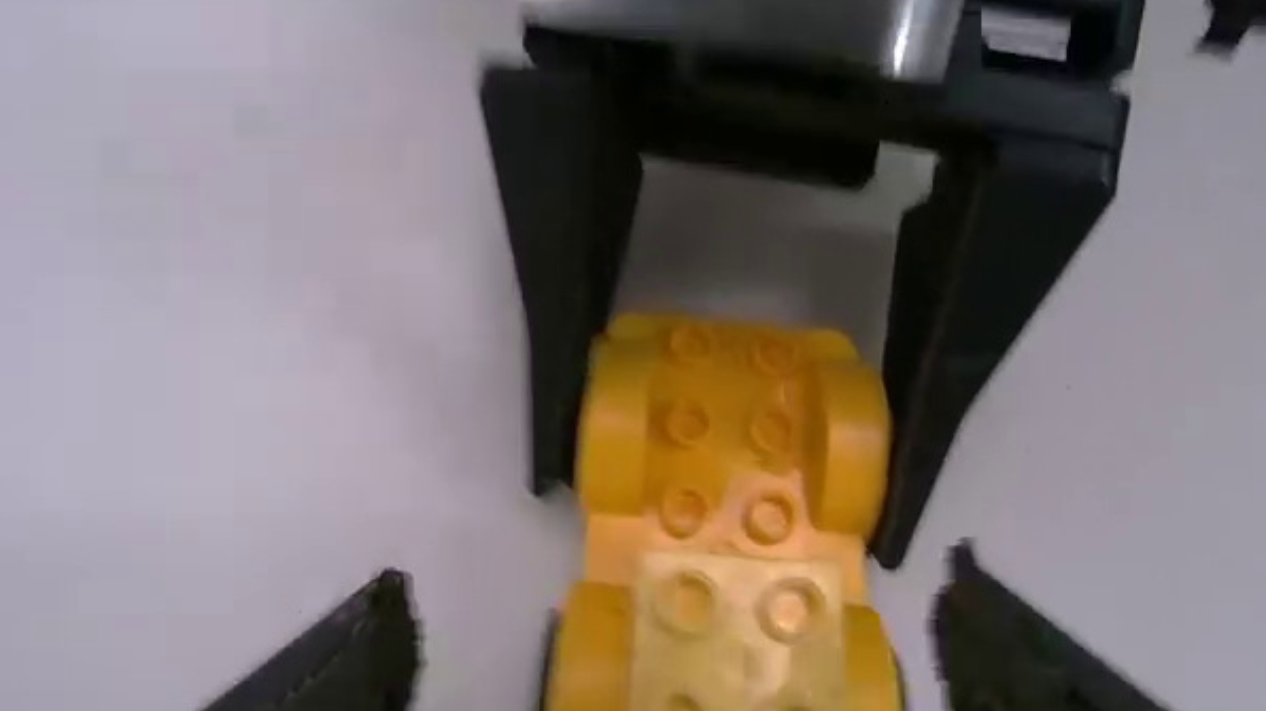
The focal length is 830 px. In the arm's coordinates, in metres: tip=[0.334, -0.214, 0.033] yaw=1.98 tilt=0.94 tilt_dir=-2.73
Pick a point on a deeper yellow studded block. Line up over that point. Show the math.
Deeper yellow studded block: pixel (723, 678)
Spot straight below the gripper: (664, 645)
Offset right in the image ≈ 0.009 m
Offset up in the image ≈ -0.005 m
Image right, in the arm's axes = (cos(yaw), sin(yaw)) = (cos(1.98), sin(1.98)) = (-0.398, 0.917)
Image up, in the arm's axes = (-sin(yaw), cos(yaw)) = (-0.917, -0.398)
Move = offset right × image right + offset up × image up = 0.009 × (-0.398, 0.917) + (-0.005) × (-0.917, -0.398) = (0.001, 0.010) m
New position = tip + move = (0.334, -0.214) + (0.001, 0.010) = (0.335, -0.204) m
Distance to move = √(0.001² + 0.010²) = 0.010 m
Lined up already (within 0.02 m)? 0.010 < 0.02, so yes
